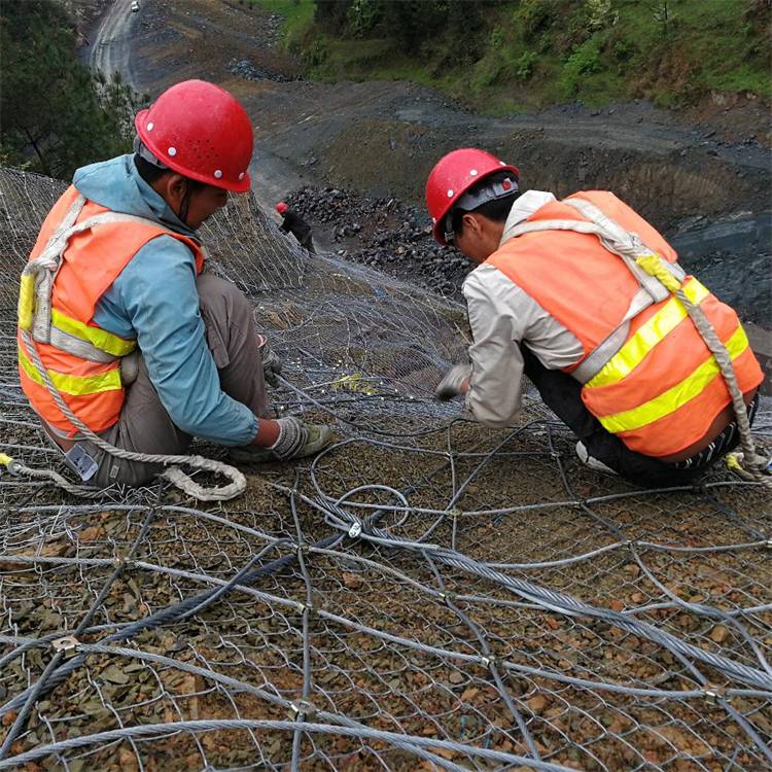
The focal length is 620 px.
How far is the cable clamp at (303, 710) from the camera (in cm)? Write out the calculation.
Opposite edges: (290, 709), (316, 709)
Real size ≈ 6.1 cm
Apparent size = 316 - 290 = 26 px
Distance from the camera = focal length · real size / apparent size = 620 · 6.1 / 26 = 145.5 cm
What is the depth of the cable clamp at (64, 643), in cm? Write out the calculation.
Opposite edges: (53, 647), (78, 640)
Real size ≈ 6.9 cm
Apparent size = √((78 - 53)² + (647 - 640)²) = 26 px
Distance from the camera = focal length · real size / apparent size = 620 · 6.9 / 26 = 164.5 cm
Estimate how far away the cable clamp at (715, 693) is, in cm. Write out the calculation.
Opposite edges: (702, 692), (725, 692)
Real size ≈ 6.0 cm
Apparent size = 725 - 702 = 23 px
Distance from the camera = focal length · real size / apparent size = 620 · 6.0 / 23 = 161.7 cm
